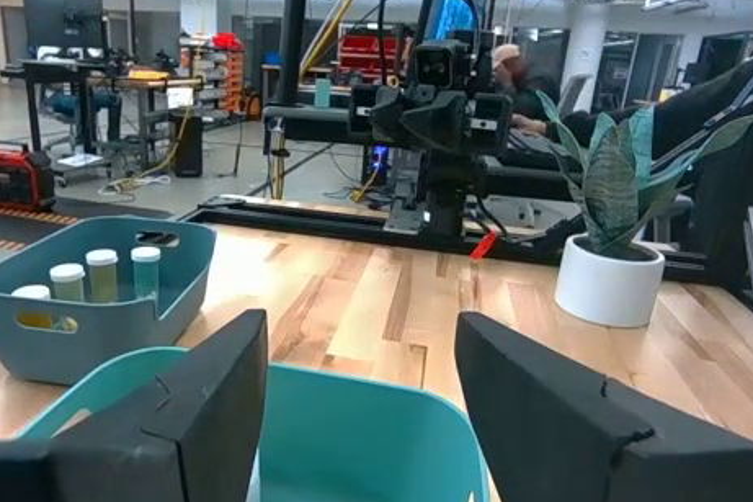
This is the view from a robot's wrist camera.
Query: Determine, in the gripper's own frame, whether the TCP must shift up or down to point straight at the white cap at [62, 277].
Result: Down
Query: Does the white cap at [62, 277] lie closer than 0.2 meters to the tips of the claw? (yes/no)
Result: No
